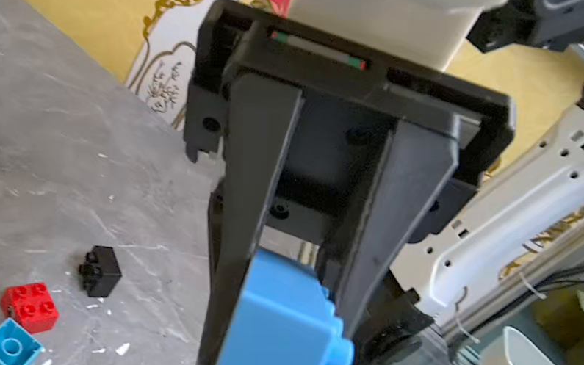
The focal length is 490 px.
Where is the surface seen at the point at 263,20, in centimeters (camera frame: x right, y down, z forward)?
(-1.1, -4.5, 16.1)

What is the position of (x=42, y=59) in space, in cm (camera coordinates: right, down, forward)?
(-33.1, -15.2, 62.8)

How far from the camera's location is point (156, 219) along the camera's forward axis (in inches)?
21.75

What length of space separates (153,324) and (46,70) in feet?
1.21

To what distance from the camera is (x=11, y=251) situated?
0.38 m

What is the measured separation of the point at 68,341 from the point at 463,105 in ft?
1.08

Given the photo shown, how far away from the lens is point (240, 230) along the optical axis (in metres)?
0.14

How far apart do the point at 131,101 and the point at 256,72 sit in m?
0.61

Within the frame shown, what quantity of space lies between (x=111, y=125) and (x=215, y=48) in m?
0.51

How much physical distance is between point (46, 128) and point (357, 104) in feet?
1.59

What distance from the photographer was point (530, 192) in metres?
0.43

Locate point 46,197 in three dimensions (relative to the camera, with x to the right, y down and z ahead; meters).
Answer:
(-0.244, 0.013, 0.456)

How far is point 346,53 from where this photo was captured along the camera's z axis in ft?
0.53

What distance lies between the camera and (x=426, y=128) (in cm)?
15.1

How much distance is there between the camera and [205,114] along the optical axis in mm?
175

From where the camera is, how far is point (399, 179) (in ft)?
0.48

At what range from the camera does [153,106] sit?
2.654 feet

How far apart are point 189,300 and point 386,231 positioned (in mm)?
388
